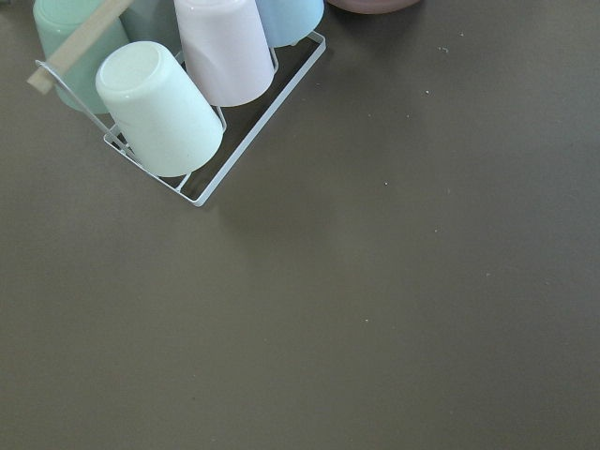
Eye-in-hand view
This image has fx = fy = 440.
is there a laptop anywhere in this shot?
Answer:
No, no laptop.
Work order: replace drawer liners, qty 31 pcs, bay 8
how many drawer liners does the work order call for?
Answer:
It calls for 31 pcs.
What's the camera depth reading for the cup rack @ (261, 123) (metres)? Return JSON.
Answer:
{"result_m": 0.453}
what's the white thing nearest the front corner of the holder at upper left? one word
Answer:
Cup
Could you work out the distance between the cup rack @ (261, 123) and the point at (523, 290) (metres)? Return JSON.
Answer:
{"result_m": 0.298}
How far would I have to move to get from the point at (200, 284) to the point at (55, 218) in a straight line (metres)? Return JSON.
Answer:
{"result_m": 0.168}
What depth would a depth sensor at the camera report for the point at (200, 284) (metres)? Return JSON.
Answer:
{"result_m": 0.413}
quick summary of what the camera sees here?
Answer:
Several pastel cups sit upside down in a white wire rack with a wooden handle at the upper left of a mostly bare dark surface, with part of a reddish-brown object at the top edge.
